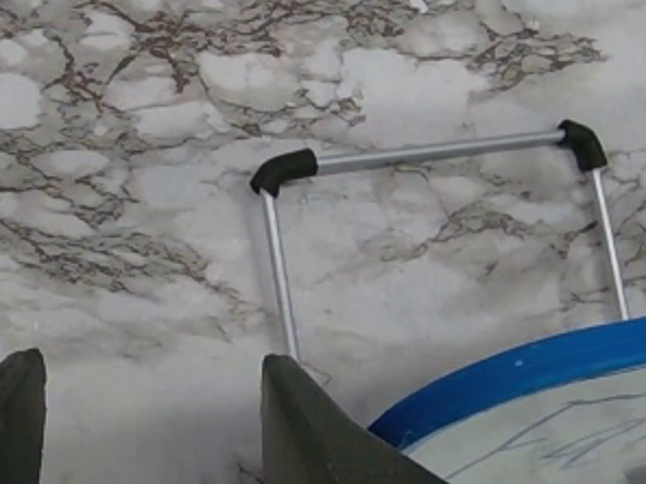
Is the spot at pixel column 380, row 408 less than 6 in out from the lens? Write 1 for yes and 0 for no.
0
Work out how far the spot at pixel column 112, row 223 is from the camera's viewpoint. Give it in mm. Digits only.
299
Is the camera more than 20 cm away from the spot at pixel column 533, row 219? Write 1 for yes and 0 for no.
1
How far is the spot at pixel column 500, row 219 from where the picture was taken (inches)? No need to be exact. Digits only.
14
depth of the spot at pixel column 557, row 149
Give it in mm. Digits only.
378
